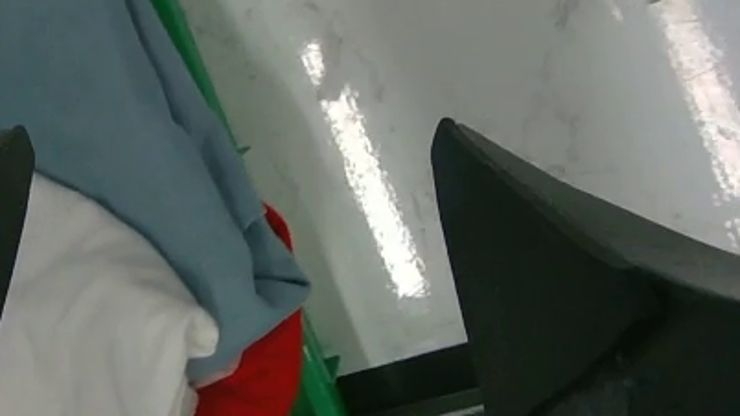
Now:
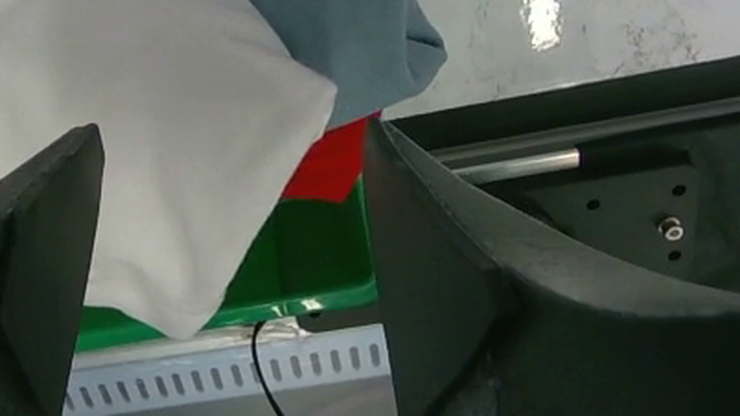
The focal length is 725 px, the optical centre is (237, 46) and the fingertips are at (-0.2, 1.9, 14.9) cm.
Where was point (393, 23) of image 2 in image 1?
[244, 267]
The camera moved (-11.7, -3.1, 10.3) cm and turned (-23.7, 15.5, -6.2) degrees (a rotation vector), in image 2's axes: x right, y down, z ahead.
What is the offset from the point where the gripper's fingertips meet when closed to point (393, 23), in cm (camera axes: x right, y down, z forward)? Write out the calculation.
Same point in image 1: (244, 267)
Lens distortion: small
Corrected for the turn = (244, 267) rotated by (23.7, -15.5, 6.2) degrees = (37, -50)
Shift in x = 37 - 393 = -356 px
Pixels from centre = 37 - 237 = -200 px
Depth = (focal length * move right - pixels from centre * move ahead) / shift = (725 * (-11.7) - (-200) * 10.3) / (-356) = (-8482.5 - (-2060)) / (-356) = -6422.5 / (-356) = 18.0 cm
Right of the camera = (x - centre x) * depth / focal length = (393 - 237) * 18.0 / 725 = 3.9 cm
Down from the camera = (y - centre y) * depth / focal length = (23 - 46) * 18.0 / 725 = -0.6 cm
From the fingertips = (right, down, depth) - fingertips = (3.9, -0.6, 18.0) - (-0.2, 1.9, 14.9) = (4.1, -2.5, 3.1) cm
Is that point where the fingertips would close? no
